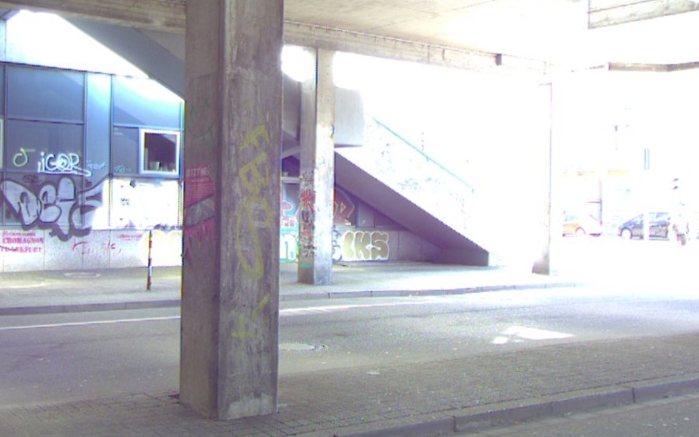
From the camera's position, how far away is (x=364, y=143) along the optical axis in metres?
19.2

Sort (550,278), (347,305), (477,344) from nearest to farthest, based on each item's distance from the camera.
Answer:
(477,344), (347,305), (550,278)

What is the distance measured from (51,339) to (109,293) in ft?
12.6

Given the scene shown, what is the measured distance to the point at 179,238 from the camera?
547 centimetres

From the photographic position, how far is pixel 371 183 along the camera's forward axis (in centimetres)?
2034

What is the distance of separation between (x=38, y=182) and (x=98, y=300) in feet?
16.6

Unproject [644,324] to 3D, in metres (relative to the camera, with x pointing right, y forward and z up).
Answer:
(3.60, 10.98, -1.27)

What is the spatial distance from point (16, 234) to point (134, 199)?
2718 millimetres

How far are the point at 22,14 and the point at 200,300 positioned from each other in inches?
495

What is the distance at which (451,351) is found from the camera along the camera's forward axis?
7.91m

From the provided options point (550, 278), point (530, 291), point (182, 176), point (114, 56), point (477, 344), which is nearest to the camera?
point (182, 176)

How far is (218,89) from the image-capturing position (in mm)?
5117

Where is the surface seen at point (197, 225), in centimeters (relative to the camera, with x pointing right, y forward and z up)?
(-101, 532, -4)

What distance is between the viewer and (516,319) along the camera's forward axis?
11049 mm

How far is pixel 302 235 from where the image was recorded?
16138 millimetres

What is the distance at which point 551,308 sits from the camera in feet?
41.3

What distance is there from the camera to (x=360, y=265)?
1869 cm

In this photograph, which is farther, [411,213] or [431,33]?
[411,213]

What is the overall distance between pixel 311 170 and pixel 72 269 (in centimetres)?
502

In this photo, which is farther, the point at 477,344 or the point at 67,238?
the point at 67,238

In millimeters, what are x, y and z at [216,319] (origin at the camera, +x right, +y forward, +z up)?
(-858, 5197, -626)

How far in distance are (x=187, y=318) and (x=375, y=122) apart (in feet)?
47.3
